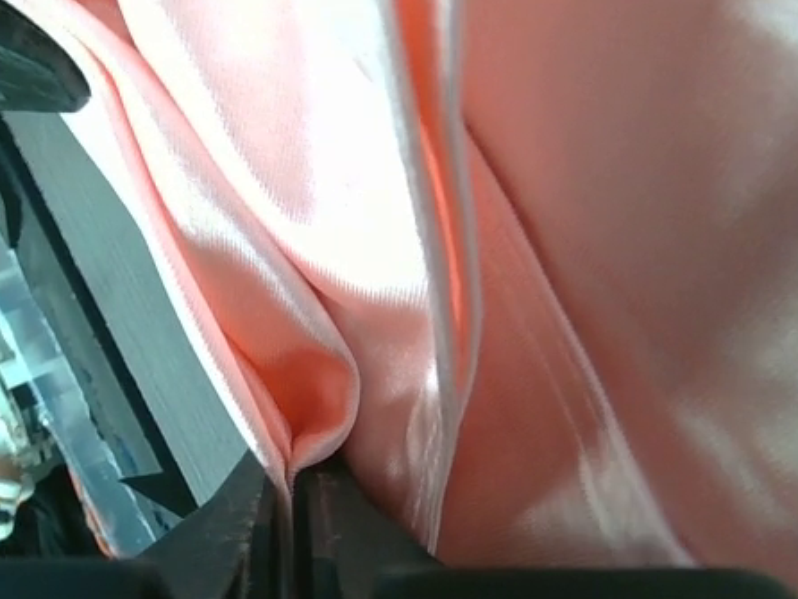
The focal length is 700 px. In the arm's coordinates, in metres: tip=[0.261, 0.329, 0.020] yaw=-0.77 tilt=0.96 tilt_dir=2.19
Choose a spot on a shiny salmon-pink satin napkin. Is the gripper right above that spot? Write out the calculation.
Shiny salmon-pink satin napkin: at (510, 222)
Going straight down, the gripper lands at: (295, 459)
Error right in the picture ≈ 0.039 m
Error up in the picture ≈ 0.074 m
Picture right, in the arm's axes = (cos(yaw), sin(yaw)) = (cos(-0.77), sin(-0.77)) = (0.718, -0.696)
Picture up, in the arm's axes = (-sin(yaw), cos(yaw)) = (0.696, 0.718)
Move = error right × picture right + error up × picture up = 0.039 × (0.718, -0.696) + 0.074 × (0.696, 0.718) = (0.080, 0.026) m
Target = tip + move = (0.261, 0.329) + (0.080, 0.026) = (0.341, 0.355) m
Distance to move = √(0.080² + 0.026²) = 0.084 m
Lined up (within 0.02 m)? 0.084 ≥ 0.02, so no
